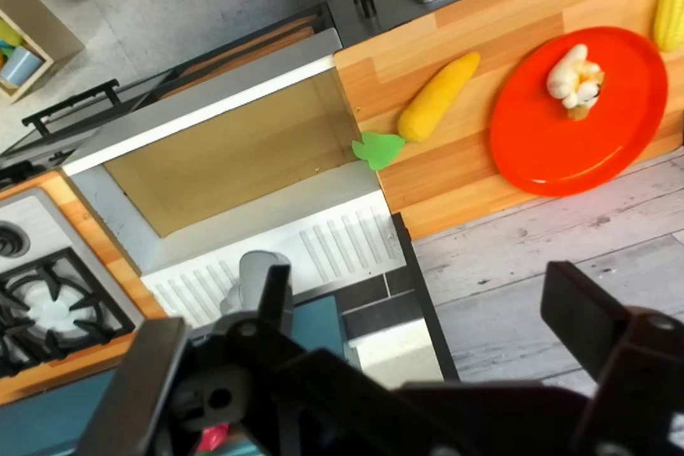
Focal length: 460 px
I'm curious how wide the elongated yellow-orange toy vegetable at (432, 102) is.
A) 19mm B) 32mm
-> B
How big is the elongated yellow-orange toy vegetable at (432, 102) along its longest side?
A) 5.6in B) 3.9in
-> B
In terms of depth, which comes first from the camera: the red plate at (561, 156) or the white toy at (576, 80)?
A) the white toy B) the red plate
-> A
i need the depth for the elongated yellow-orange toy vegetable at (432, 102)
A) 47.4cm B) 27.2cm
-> A
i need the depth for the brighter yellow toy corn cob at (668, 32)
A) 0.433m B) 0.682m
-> A
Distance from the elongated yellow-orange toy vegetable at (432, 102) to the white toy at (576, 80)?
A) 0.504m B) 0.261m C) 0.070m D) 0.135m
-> D
